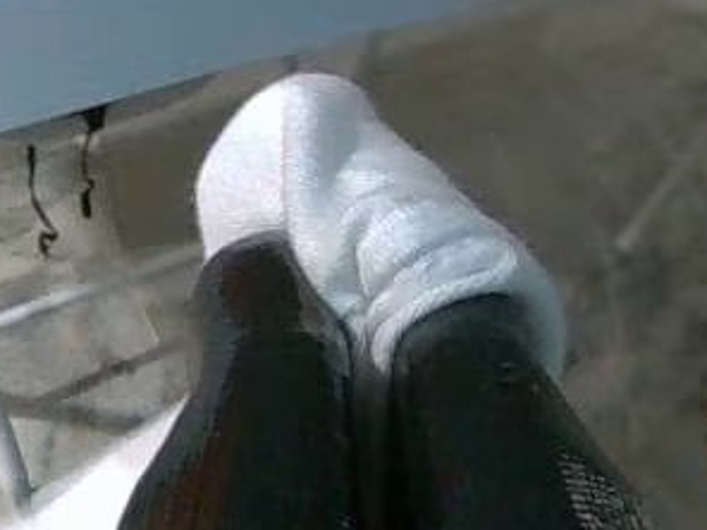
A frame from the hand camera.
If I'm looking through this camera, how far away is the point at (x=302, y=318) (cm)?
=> The camera is 8.0cm from the point at (x=302, y=318).
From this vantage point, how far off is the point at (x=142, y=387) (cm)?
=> 107.0cm or so.
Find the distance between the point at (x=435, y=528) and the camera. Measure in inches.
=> About 2.4in.
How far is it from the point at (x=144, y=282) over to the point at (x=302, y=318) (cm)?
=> Just about 113.5cm.
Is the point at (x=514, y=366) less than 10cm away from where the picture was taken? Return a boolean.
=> true
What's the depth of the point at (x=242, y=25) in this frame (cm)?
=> Maybe 28.1cm.
